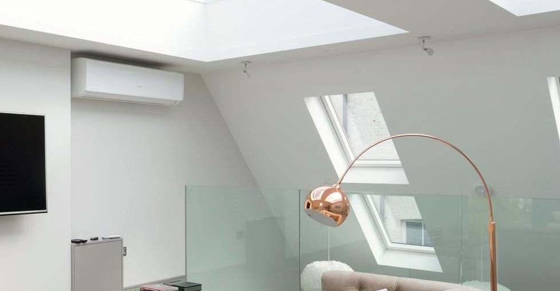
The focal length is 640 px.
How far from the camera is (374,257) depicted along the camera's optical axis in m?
5.53

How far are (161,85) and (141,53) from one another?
2.19ft

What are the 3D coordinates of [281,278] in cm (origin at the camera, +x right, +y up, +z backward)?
(0, -122, -599)

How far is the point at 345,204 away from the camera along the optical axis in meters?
3.26

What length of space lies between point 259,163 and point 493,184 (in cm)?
286

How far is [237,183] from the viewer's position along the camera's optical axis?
8210 millimetres

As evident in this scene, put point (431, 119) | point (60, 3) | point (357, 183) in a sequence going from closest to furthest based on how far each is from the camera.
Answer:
point (60, 3) → point (431, 119) → point (357, 183)

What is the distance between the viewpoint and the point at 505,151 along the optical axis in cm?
624

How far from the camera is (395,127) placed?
6767 mm

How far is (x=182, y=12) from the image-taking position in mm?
6210

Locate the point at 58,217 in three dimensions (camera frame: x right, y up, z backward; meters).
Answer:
(-2.02, -0.67, -5.65)

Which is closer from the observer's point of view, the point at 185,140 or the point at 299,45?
the point at 299,45

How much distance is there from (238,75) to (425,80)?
2.08 meters

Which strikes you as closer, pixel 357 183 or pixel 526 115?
pixel 526 115

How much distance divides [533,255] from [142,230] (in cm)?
374

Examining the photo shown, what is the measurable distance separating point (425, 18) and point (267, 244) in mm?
2528

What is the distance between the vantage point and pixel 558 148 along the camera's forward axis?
5918 millimetres

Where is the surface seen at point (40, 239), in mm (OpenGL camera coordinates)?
(-2121, -842, -5477)

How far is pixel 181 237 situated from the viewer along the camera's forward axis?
7301 mm

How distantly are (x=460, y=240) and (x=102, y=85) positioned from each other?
3.39m

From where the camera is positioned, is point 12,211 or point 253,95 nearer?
point 12,211

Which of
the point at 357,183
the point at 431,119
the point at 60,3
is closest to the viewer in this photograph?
the point at 60,3

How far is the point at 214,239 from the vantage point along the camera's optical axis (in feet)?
21.4
